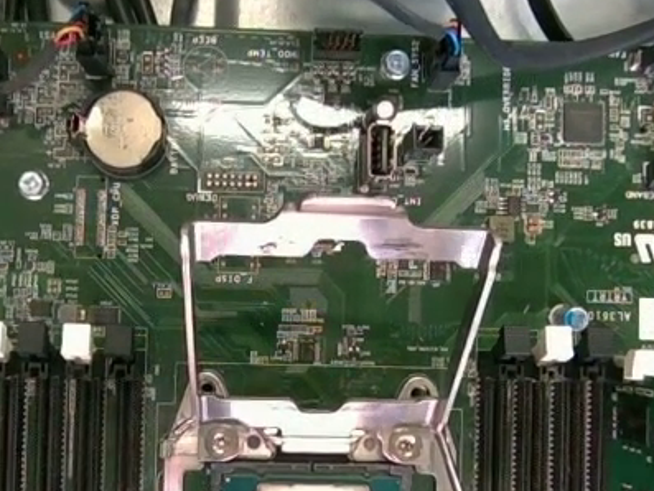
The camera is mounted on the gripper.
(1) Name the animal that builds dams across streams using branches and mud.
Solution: The beaver builds dams from branches and mud.
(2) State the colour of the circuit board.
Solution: The circuit board is green.
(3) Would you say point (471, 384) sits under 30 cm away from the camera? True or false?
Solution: true
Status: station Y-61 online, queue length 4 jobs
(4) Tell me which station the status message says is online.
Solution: The station that is online is Y-61.
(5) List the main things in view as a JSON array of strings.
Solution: ["circuit board", "coin cell battery", "metal frame", "memory slots", "cables", "USB port", "screws"]
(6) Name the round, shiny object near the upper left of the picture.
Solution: A coin cell battery
